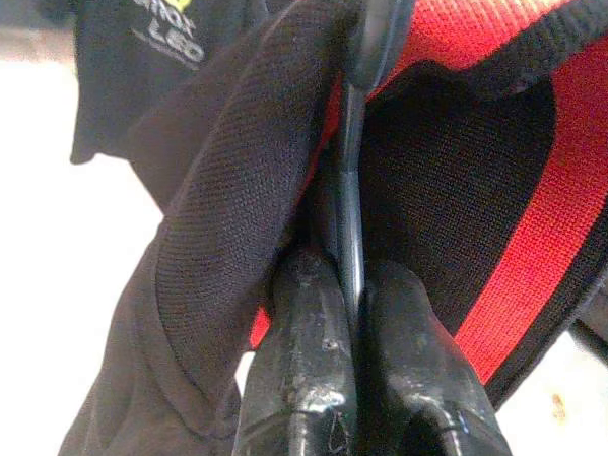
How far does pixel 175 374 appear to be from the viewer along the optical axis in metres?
0.10

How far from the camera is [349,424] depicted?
0.05m

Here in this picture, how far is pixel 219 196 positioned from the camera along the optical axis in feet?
0.24

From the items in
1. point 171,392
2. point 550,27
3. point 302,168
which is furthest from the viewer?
point 171,392

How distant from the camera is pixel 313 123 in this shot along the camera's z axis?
0.07 meters

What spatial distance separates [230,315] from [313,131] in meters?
0.04

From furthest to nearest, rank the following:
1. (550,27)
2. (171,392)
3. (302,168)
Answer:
(171,392)
(302,168)
(550,27)

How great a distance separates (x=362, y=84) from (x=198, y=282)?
0.157ft

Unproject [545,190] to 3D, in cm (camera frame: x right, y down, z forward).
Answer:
(4.8, -0.7, 8.1)

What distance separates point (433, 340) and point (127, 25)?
80.2 cm

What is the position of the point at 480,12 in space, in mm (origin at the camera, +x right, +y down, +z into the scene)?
(26, -32, 60)

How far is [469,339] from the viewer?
9.5 cm

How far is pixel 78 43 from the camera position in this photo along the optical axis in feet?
2.28

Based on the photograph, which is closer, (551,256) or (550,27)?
(550,27)

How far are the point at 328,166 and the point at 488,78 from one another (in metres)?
0.03

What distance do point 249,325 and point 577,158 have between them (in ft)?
0.25

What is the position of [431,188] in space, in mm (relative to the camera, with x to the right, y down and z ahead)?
(29, -9, 92)

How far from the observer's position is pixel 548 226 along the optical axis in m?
0.08

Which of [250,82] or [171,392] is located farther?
[171,392]

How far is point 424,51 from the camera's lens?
6.7 cm

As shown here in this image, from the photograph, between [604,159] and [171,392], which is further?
[171,392]

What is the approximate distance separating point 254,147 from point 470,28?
0.126 ft

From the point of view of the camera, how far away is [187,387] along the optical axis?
101mm
